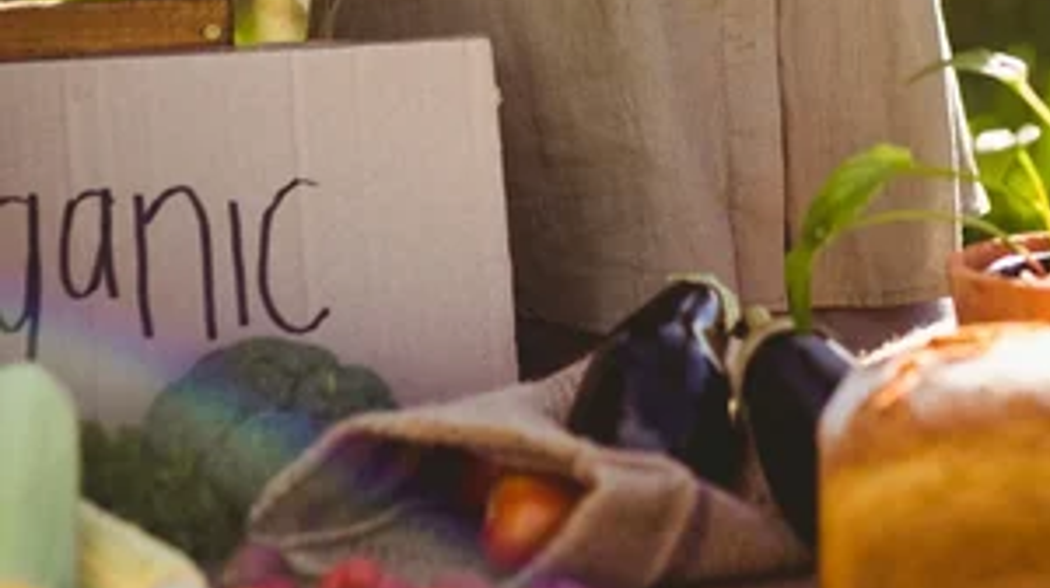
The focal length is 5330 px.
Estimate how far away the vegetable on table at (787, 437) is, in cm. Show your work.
Edge pixels: (827, 335), (786, 526)
Physical span ≈ 7.8 cm
Span in the image = √((827 − 786)² + (526 − 335)²) = 195 px
Depth = focal length × physical span ÷ span in the image = 5330 × 7.8 ÷ 195 = 213.2 cm
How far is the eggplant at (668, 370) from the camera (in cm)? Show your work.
Edge pixels: (709, 279), (709, 483)
Physical span ≈ 8.3 cm
Span in the image = 483 − 279 = 204 px
Depth = focal length × physical span ÷ span in the image = 5330 × 8.3 ÷ 204 = 216.9 cm
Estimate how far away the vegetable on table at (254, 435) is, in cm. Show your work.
Edge pixels: (124, 520), (317, 345)
Physical span ≈ 10.5 cm
Span in the image = √((317 − 124)² + (520 − 345)²) = 261 px
Depth = focal length × physical span ÷ span in the image = 5330 × 10.5 ÷ 261 = 214.4 cm
